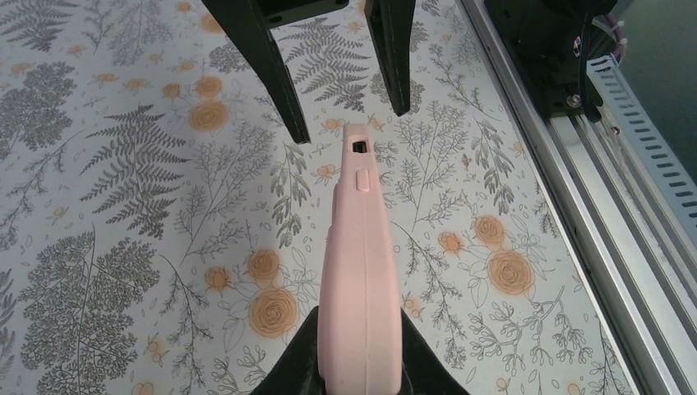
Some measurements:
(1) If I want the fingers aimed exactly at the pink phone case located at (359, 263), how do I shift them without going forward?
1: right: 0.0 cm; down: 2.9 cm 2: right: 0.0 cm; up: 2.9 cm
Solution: 2: right: 0.0 cm; up: 2.9 cm
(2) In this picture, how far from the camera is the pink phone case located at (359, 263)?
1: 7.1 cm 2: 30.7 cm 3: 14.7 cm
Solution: 1: 7.1 cm
